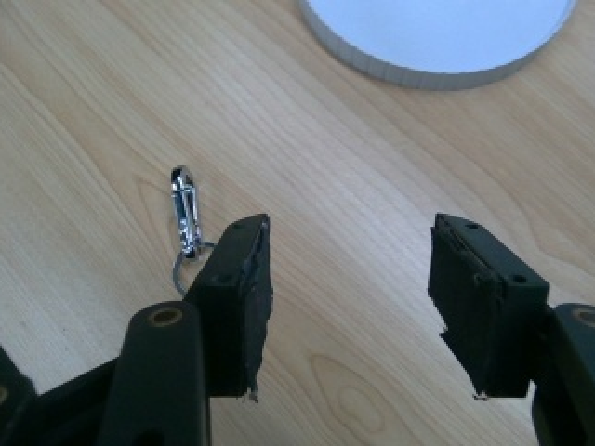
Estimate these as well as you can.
- Which one is less deep in the scene, the clip at pixel <185, 212> or the spot at pixel <43, 119>? Answer in a sentence.
- The nearer one is the clip at pixel <185, 212>.
- How far away does the spot at pixel <409, 110> sit from the point where this was shot? Tell me briefly.
- About 22.3 cm from the camera.
- In this picture, how far from the camera is the spot at pixel <47, 207>? Tell me briefly.
- 21.8 cm, roughly.
